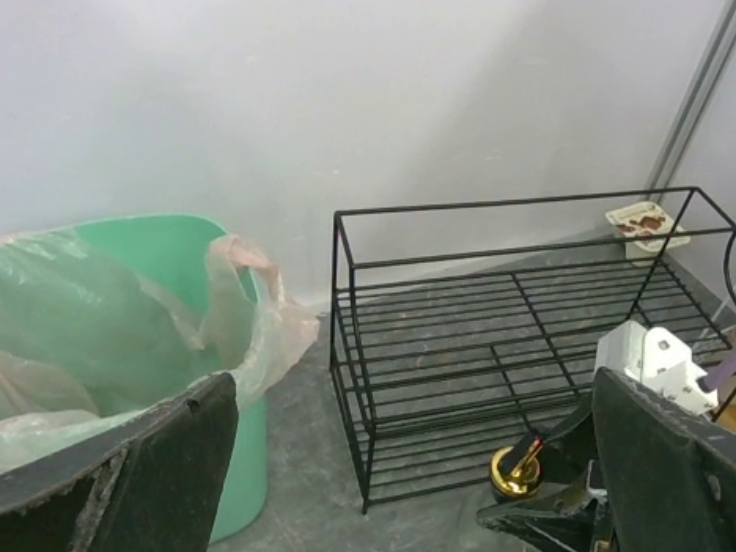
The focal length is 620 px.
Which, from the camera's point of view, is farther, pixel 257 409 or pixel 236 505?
pixel 236 505

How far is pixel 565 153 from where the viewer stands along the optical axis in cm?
90.4

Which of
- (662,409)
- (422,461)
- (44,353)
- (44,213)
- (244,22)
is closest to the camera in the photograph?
(662,409)

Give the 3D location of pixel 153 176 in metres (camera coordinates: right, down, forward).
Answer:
(-0.220, -0.102, 0.664)

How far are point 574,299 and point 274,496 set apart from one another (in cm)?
52.1

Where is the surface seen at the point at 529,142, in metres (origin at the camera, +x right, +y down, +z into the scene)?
(0.227, -0.187, 0.859)

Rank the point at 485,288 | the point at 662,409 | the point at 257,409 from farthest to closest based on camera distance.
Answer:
1. the point at 485,288
2. the point at 257,409
3. the point at 662,409

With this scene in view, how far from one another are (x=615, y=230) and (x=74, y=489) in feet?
3.542

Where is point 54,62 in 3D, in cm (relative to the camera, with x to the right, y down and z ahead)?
(-26.7, -18.2, 55.9)

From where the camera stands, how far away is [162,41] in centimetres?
58.3

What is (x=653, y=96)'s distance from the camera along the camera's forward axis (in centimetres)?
90.4

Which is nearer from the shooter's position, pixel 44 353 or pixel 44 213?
pixel 44 353

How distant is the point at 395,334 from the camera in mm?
829

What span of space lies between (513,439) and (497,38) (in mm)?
474

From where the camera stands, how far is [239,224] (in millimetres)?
746

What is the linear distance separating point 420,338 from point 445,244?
0.169 meters

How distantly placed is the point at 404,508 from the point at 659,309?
1.675ft

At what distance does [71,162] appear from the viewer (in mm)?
619

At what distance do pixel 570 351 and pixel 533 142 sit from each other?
0.298 meters

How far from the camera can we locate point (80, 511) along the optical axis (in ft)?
0.271

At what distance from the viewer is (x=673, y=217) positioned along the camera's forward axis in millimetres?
1028

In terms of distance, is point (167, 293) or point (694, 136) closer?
point (167, 293)

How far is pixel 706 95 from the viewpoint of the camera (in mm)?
911
